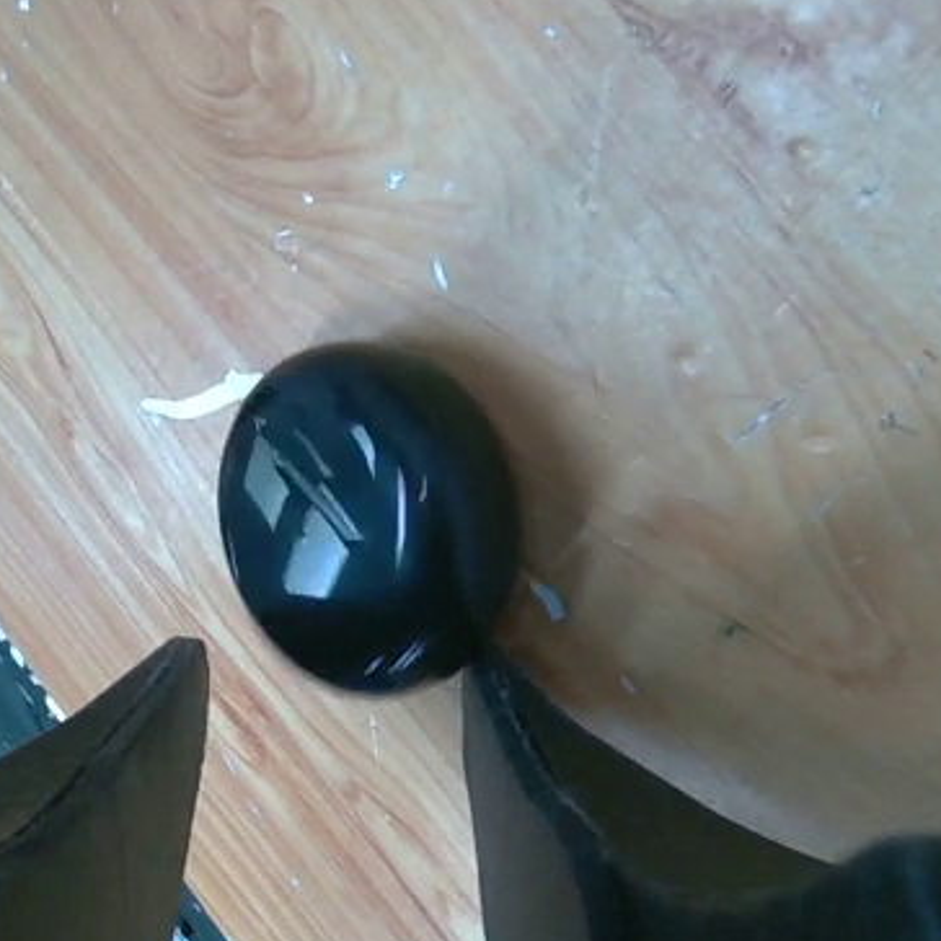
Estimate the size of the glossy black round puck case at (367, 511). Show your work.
Real size ~ 4.7 cm
Edge pixels: (334, 344), (403, 692)
Size in pixels = sqrt((403 - 334)**2 + (692 - 344)**2) = 355 px
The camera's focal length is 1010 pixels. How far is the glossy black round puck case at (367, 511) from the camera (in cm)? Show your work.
Distance = focal length * real size / size in pixels = 1010 * 4.7 / 355 = 13.4 cm
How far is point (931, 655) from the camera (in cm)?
10.9
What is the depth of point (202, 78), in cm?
14.9
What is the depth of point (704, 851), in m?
0.075
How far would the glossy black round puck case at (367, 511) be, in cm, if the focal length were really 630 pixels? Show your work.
Distance = focal length * real size / size in pixels = 630 * 4.7 / 355 = 8.3 cm
